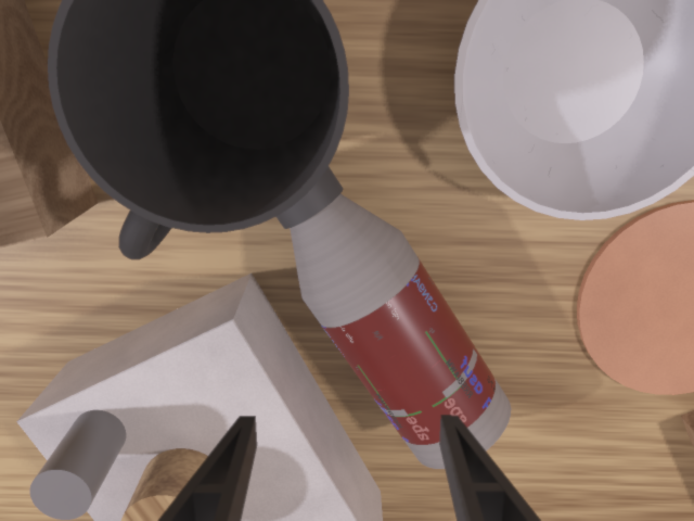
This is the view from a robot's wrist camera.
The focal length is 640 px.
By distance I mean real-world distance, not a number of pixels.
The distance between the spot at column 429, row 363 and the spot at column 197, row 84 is 15.3cm.
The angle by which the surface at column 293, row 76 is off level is 0°.
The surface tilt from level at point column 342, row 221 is 42°.
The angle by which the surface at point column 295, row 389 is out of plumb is 0°.
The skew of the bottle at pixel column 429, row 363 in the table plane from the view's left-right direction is 57°.
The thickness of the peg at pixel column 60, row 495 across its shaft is 2.3cm.
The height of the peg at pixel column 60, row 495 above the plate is 3.9cm.
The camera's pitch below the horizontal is 71°.
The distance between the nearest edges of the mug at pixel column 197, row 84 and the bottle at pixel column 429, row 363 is 0.8cm.
